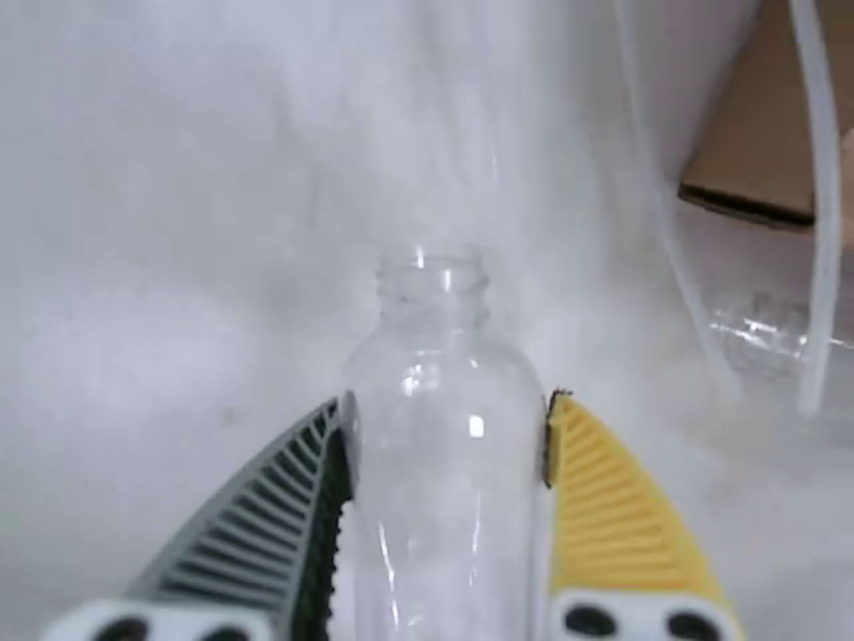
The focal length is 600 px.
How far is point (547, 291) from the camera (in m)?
0.154
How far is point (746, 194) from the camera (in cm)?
11.4
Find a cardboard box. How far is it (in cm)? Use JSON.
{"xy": [749, 172], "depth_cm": 11.6}
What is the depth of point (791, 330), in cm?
15.9
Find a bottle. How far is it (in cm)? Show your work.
Position in the image: (449, 399)
Edges: (356, 444), (539, 444)
Span in pixels = 539 − 356 = 183 px
True span ≈ 3.8 cm
Depth = focal length × true span ÷ span in pixels = 600 × 3.8 ÷ 183 = 12.5 cm
